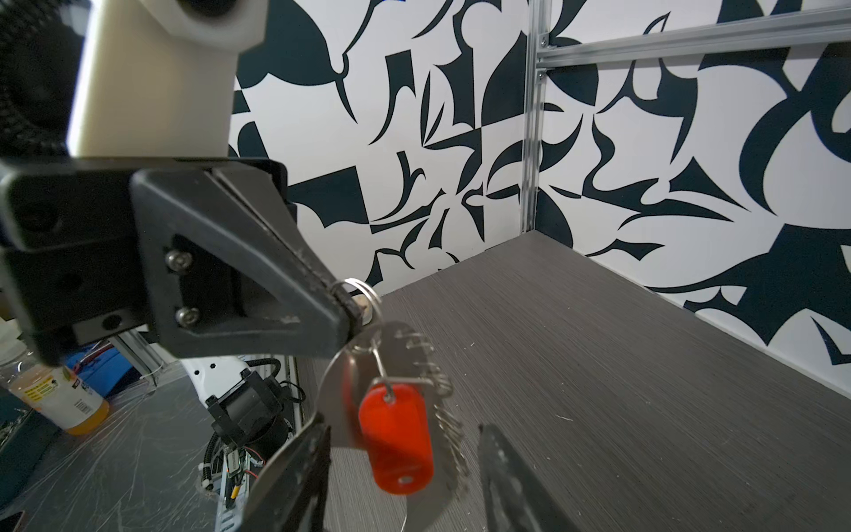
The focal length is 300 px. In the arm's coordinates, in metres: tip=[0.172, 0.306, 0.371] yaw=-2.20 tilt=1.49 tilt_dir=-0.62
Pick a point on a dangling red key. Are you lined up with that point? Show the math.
Dangling red key: at (394, 418)
Going straight down, the gripper lands at: (402, 439)
Offset right in the picture ≈ -0.001 m
Offset up in the picture ≈ 0.001 m
Picture right, in the arm's axes = (cos(yaw), sin(yaw)) = (cos(-2.20), sin(-2.20)) = (-0.589, -0.808)
Picture up, in the arm's axes = (-sin(yaw), cos(yaw)) = (0.808, -0.589)
Move = offset right × picture right + offset up × picture up = -0.001 × (-0.589, -0.808) + 0.001 × (0.808, -0.589) = (0.001, 0.000) m
New position = tip + move = (0.172, 0.306) + (0.001, 0.000) = (0.173, 0.306) m
Distance to move = √(0.001² + 0.000²) = 0.001 m
Lined up (within 0.02 m)? 0.001 < 0.02, so yes
